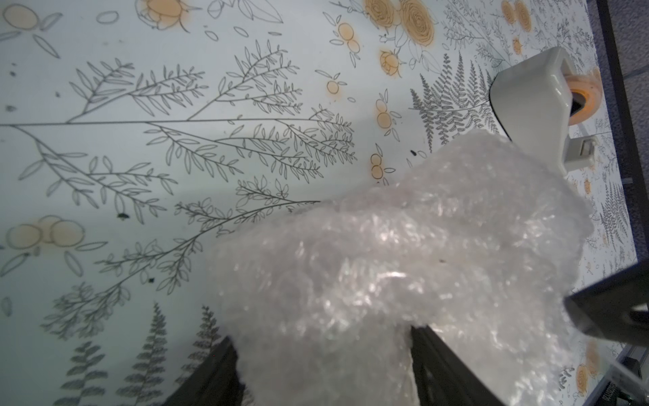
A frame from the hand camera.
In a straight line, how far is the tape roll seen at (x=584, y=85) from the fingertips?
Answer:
28.6 cm
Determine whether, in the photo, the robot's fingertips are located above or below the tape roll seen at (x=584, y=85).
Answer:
below
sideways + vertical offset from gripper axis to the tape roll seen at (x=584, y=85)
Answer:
right by 22.4 cm / up by 8.3 cm
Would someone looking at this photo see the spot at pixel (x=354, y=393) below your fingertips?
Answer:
yes
